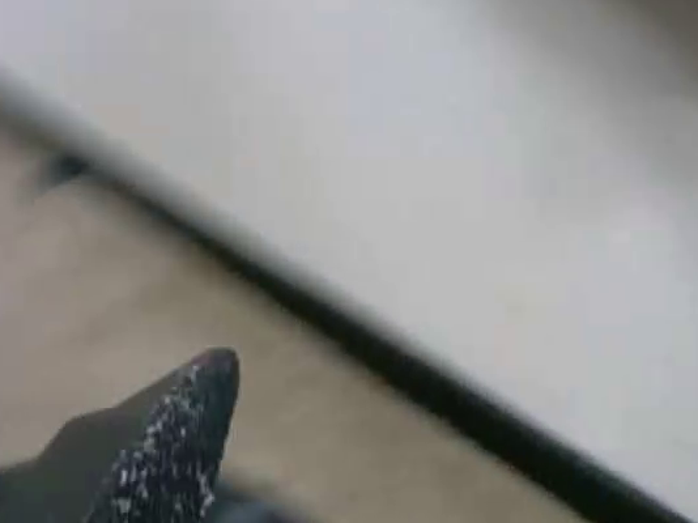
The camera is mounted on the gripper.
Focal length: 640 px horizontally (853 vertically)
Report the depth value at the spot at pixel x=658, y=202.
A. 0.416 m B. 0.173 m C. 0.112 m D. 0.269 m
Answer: A
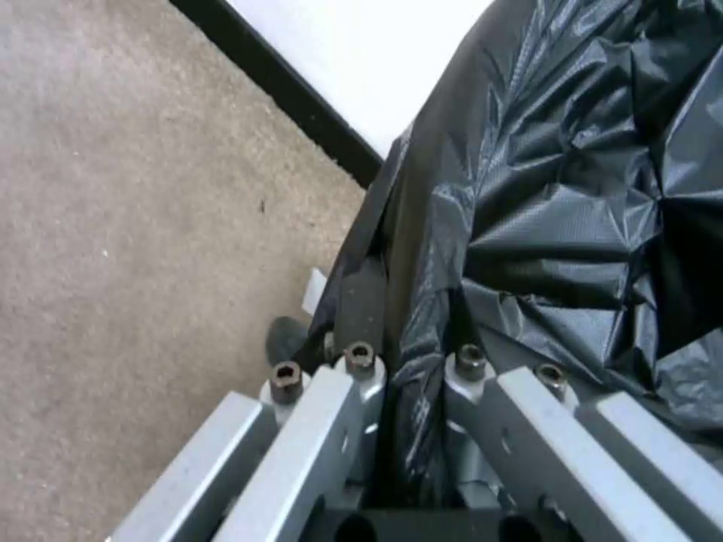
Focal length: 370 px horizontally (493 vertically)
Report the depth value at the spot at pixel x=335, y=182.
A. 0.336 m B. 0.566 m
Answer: B
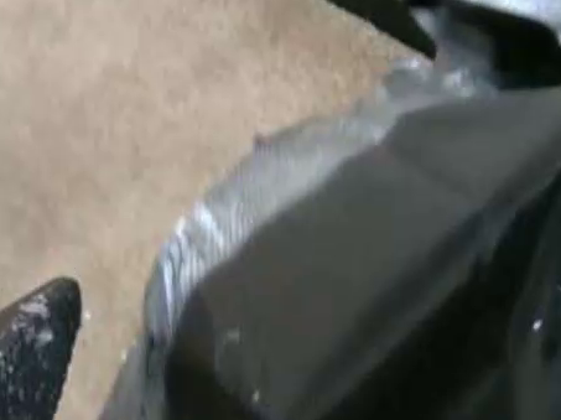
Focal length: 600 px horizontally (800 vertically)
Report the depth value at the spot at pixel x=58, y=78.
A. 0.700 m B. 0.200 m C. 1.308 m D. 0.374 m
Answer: A
